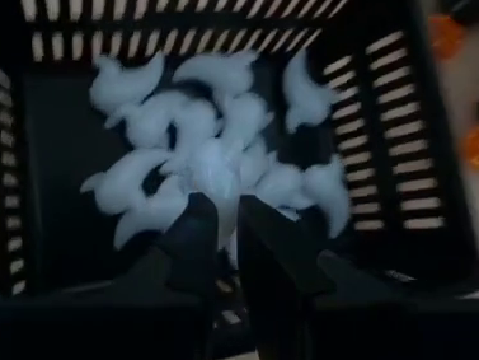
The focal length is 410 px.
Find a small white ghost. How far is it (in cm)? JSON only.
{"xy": [309, 96], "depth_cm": 17.3}
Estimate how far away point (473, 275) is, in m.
0.131
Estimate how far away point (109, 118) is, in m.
0.153
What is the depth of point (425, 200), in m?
0.151
